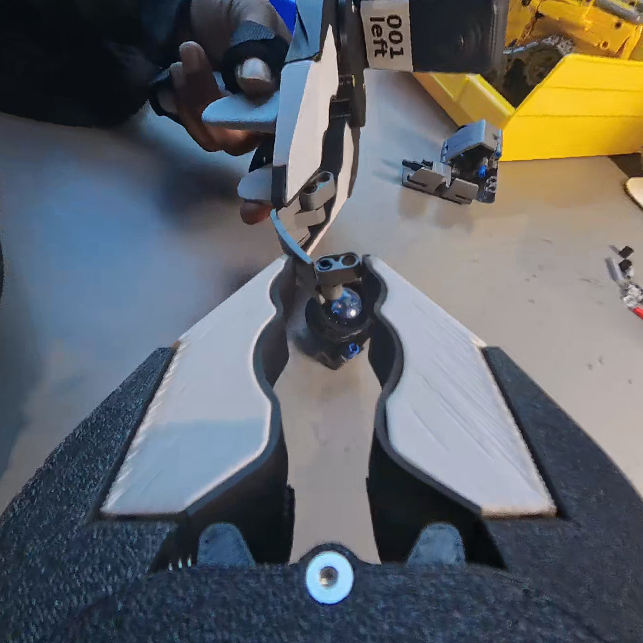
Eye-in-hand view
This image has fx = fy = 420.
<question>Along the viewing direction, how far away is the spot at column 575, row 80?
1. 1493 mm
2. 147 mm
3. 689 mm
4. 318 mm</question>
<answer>4. 318 mm</answer>
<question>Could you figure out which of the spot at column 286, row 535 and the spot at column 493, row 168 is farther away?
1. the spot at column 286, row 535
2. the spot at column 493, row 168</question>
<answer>2. the spot at column 493, row 168</answer>
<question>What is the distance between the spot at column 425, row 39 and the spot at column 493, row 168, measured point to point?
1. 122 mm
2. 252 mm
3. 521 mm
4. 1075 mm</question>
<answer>1. 122 mm</answer>
